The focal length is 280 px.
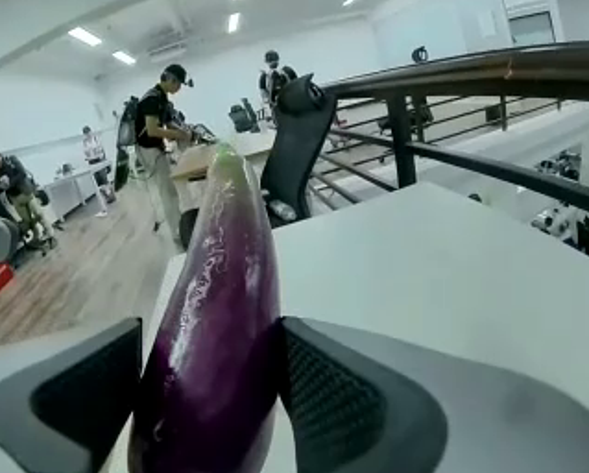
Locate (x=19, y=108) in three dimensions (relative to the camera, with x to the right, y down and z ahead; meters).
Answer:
(-4.113, -1.852, 2.574)

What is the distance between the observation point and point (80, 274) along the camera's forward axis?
2209mm

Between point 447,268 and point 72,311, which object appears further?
point 72,311

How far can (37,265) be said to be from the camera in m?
2.40

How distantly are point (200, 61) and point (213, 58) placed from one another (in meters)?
0.26

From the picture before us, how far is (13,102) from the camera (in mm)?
2443

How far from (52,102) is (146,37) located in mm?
2185

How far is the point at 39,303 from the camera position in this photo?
5.792 ft

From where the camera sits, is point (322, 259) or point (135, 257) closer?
point (322, 259)

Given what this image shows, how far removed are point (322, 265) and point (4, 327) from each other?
2.60 m

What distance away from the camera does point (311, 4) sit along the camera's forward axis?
436.7 centimetres

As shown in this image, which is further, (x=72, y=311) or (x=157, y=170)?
(x=157, y=170)

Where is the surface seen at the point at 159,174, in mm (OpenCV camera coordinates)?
(-1162, -524, 2178)

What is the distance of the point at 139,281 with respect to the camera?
206.2 centimetres

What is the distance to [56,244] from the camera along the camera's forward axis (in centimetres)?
288.0

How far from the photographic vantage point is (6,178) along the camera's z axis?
2.08m

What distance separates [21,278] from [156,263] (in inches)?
67.75
